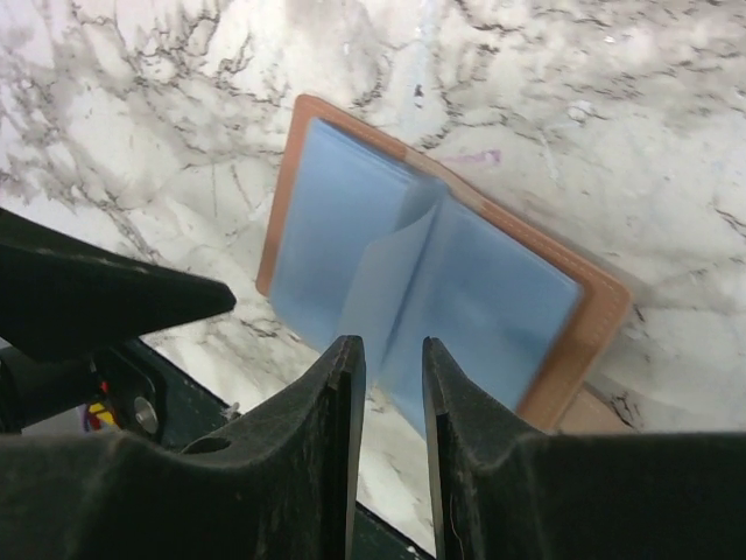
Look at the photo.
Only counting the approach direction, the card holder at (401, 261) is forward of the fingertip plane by 2.1 inches.
